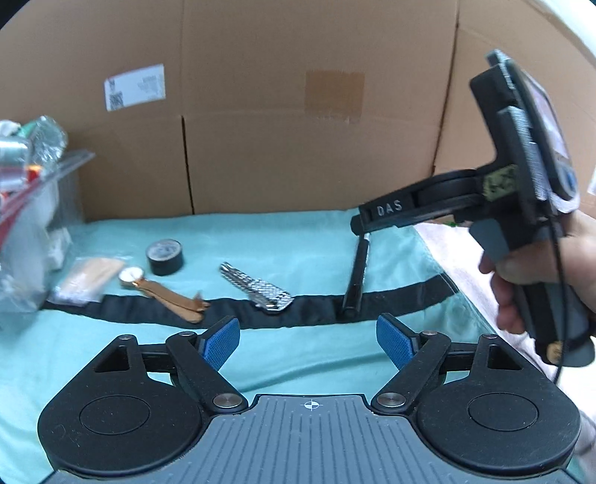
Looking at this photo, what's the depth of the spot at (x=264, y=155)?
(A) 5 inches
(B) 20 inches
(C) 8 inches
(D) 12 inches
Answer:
(D)
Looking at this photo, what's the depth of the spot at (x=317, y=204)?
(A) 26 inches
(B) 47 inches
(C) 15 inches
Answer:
(C)
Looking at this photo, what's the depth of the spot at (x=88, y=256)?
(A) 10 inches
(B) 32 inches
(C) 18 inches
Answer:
(A)
